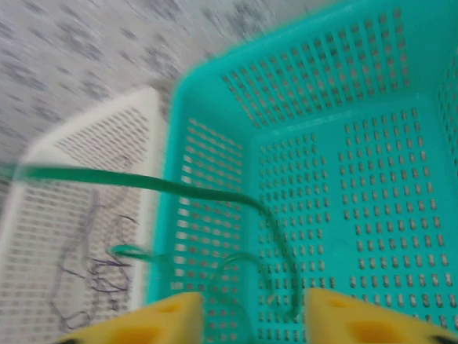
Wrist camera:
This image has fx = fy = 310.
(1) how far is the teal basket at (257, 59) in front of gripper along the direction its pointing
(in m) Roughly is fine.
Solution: 0.24 m
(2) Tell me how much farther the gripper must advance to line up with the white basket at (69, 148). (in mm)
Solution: 349 mm
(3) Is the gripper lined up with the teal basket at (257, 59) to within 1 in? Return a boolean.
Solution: False
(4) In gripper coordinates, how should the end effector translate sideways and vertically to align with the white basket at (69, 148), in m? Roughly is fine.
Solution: Left by 0.26 m, then down by 0.06 m
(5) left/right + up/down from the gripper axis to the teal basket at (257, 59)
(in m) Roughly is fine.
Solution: Right by 0.01 m, then up by 0.06 m
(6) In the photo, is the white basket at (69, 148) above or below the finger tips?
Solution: Above
